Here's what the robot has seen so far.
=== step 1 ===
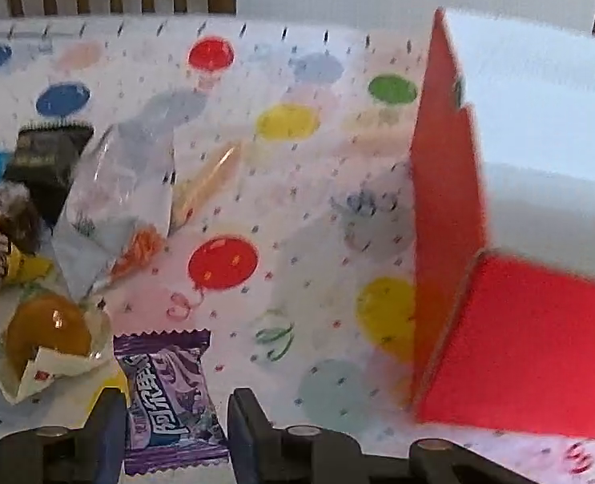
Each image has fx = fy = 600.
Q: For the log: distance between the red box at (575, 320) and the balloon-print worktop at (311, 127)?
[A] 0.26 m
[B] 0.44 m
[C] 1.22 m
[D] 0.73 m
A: A
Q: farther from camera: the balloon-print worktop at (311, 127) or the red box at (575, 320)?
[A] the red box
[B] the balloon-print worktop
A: B
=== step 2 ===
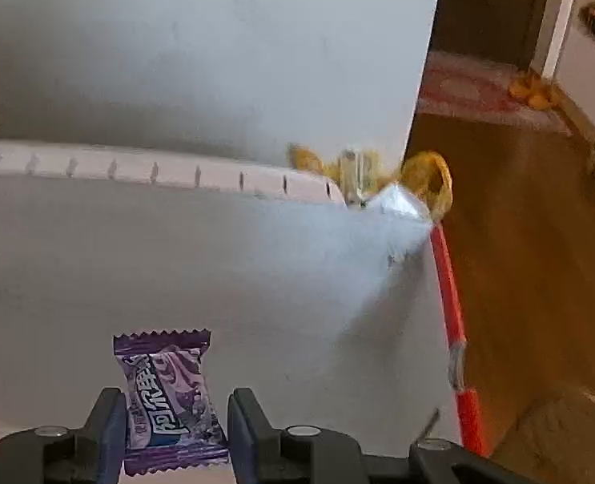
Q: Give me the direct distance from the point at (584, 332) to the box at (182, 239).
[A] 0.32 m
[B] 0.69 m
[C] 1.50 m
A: C
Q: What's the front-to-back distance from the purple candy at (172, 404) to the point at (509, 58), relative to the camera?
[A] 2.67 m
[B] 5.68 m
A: A
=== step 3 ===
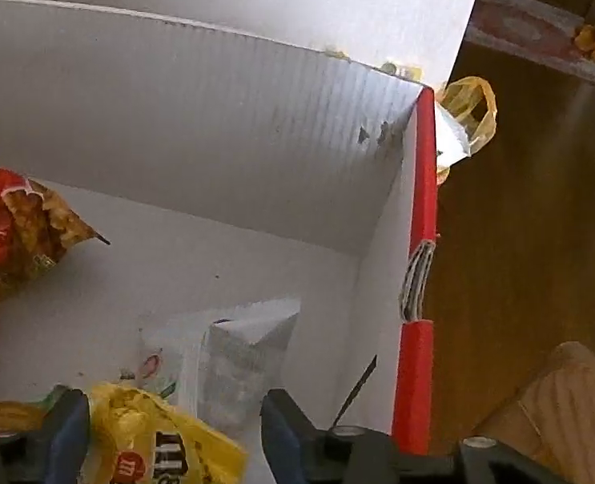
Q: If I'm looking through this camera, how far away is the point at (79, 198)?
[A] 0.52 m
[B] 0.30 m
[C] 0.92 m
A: B
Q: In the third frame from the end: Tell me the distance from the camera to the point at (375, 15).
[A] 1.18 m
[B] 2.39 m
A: A
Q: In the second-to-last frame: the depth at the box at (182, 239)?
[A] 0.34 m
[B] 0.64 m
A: A
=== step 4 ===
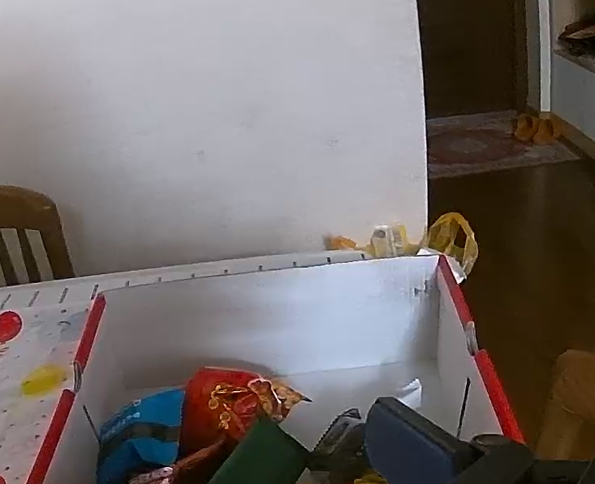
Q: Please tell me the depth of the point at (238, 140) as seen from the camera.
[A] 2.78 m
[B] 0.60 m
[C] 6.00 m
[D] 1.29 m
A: D
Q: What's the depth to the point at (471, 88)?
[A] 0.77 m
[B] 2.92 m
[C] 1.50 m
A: B
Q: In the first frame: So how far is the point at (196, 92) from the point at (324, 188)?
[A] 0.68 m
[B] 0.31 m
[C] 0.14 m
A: C
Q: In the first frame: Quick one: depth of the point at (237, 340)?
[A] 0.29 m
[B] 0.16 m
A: A
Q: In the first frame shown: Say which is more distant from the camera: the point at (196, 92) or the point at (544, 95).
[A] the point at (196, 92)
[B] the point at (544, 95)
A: A
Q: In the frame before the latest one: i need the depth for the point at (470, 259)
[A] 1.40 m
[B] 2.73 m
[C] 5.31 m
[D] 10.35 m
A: A
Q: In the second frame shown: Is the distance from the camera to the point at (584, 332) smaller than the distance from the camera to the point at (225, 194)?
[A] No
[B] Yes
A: A
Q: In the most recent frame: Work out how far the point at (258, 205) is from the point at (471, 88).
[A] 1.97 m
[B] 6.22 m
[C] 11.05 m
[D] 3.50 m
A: A
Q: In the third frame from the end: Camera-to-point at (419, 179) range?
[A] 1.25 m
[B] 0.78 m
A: A
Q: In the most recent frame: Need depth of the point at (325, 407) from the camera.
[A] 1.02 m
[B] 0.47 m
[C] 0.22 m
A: B
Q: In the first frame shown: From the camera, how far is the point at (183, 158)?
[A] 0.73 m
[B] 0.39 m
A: B
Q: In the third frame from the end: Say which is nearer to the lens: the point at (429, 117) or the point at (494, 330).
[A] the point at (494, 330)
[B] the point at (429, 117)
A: A
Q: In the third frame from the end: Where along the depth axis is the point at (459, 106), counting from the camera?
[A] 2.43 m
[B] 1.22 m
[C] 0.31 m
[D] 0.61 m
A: A
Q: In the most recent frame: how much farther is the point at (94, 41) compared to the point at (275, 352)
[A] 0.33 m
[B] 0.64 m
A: B
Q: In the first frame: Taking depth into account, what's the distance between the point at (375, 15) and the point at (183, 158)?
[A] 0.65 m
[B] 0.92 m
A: B
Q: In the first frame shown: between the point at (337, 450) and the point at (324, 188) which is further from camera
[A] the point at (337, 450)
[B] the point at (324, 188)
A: B
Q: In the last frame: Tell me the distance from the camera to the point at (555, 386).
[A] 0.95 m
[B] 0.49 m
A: B
